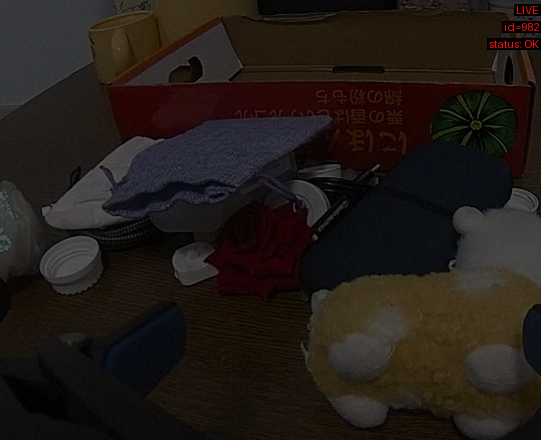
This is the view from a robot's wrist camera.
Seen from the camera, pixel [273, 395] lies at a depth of 22.4 cm.
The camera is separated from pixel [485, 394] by 16.2 cm.
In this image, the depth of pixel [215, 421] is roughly 21.7 cm.
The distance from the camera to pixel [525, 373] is 15.3 cm.
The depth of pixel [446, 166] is 29.1 cm.
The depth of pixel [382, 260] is 24.7 cm.
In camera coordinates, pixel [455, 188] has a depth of 27.5 cm.
